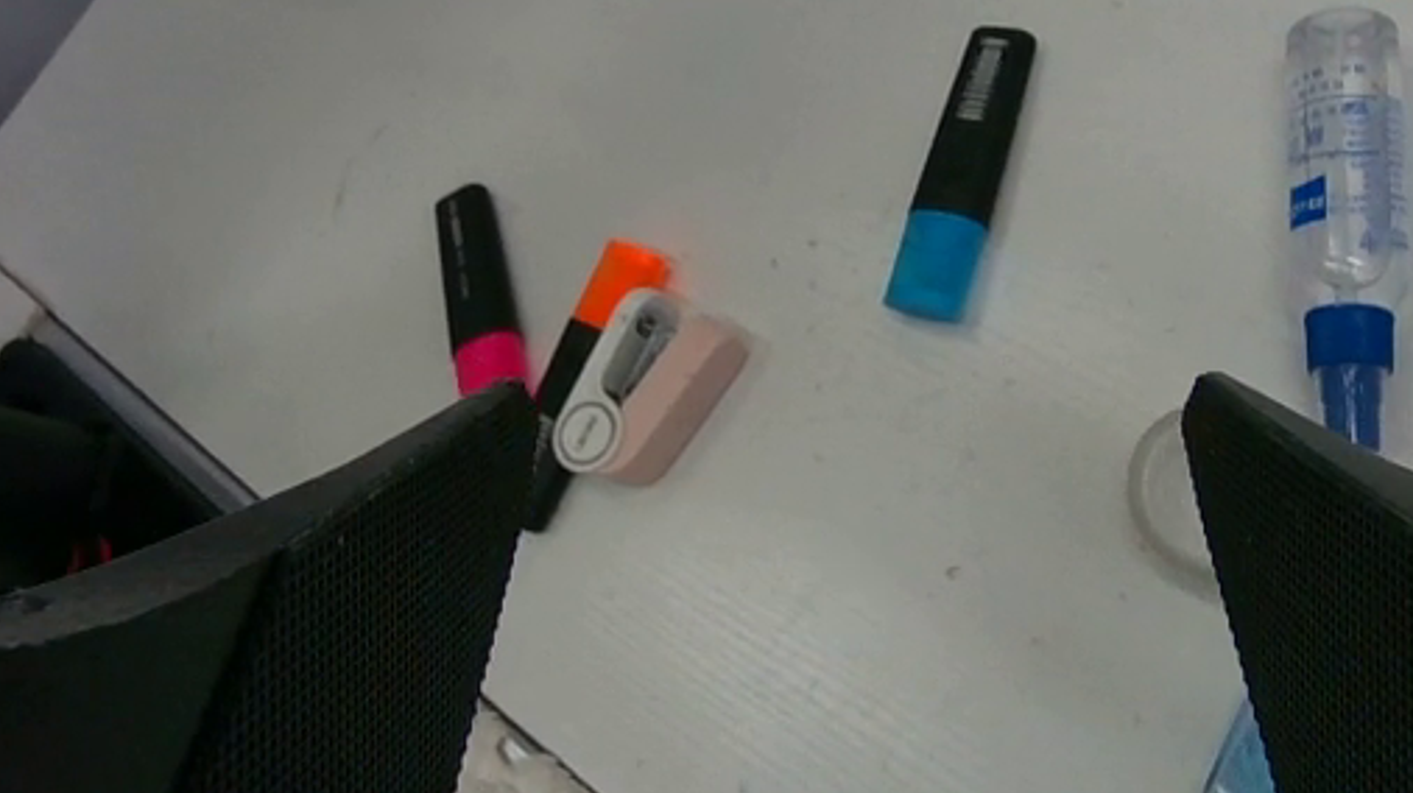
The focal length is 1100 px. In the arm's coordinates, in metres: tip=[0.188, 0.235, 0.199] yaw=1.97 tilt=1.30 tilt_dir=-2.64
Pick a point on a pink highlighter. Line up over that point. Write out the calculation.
Pink highlighter: at (473, 261)
Going straight down, the gripper lands at: (1103, 560)
Offset right in the image ≈ -0.226 m
Offset up in the image ≈ 0.120 m
Image right, in the arm's axes = (cos(yaw), sin(yaw)) = (cos(1.97), sin(1.97)) = (-0.389, 0.921)
Image up, in the arm's axes = (-sin(yaw), cos(yaw)) = (-0.921, -0.389)
Move = offset right × image right + offset up × image up = -0.226 × (-0.389, 0.921) + 0.120 × (-0.921, -0.389) = (-0.023, -0.255) m
Target = tip + move = (0.188, 0.235) + (-0.023, -0.255) = (0.165, -0.020) m
Distance to move = √((-0.023)² + (-0.255)²) = 0.256 m
Lined up to begin with (within 0.02 m)? 0.256 ≥ 0.02, so no
